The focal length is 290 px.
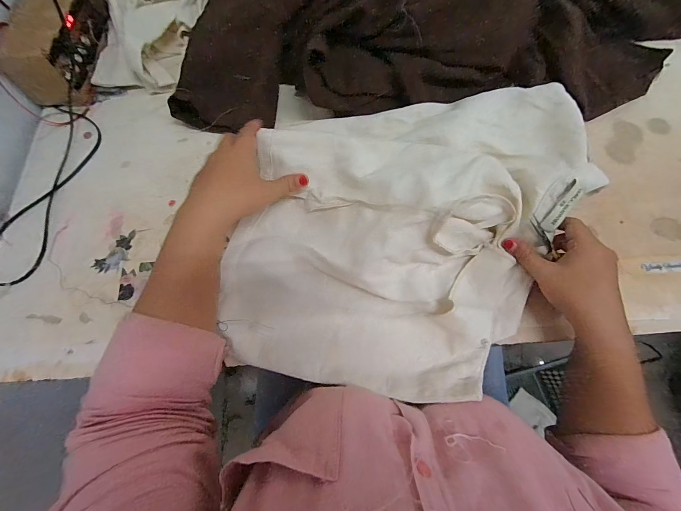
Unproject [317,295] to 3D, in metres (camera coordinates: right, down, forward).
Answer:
(-0.027, 0.046, 0.338)

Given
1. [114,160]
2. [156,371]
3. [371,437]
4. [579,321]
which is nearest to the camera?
[371,437]

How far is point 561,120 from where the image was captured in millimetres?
342

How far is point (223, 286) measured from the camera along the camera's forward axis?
34.0 cm

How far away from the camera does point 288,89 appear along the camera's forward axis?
437 millimetres

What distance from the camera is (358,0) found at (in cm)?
35.7

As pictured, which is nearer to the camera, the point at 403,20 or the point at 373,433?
the point at 373,433

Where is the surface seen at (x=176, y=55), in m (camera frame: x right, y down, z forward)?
(-0.254, -0.309, 0.455)

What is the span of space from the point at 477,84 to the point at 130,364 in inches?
19.26

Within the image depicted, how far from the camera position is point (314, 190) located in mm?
360

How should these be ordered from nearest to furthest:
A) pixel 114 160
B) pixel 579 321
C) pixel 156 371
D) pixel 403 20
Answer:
pixel 156 371
pixel 579 321
pixel 403 20
pixel 114 160

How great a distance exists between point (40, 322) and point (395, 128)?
0.473 metres

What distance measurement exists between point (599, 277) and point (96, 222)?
0.563 meters

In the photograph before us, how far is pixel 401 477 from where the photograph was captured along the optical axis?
0.655 feet

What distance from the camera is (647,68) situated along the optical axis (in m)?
0.413

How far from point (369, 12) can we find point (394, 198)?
0.788ft

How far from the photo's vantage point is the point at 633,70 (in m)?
0.411

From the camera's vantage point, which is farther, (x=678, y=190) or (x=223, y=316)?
(x=678, y=190)

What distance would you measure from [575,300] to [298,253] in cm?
28.8

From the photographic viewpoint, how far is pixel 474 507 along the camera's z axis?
0.609ft

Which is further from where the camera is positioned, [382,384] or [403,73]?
[403,73]

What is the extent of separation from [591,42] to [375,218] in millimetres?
401

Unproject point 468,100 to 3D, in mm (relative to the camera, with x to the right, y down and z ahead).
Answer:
(158, -191, 365)
